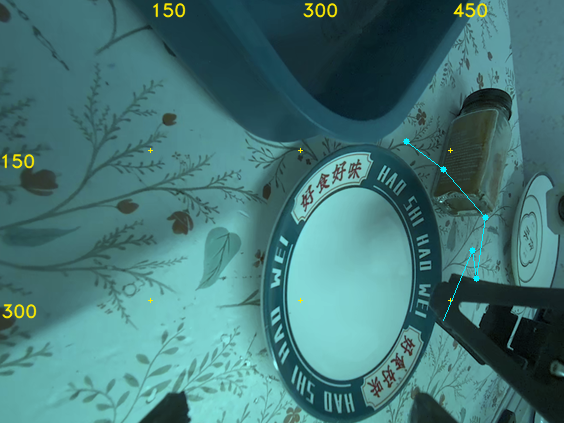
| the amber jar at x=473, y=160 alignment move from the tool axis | Right by 158 millimetres, up by 38 millimetres. |
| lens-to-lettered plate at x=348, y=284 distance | 211 millimetres. |
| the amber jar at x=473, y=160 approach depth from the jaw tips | 191 millimetres. |
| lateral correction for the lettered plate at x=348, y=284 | Right. |
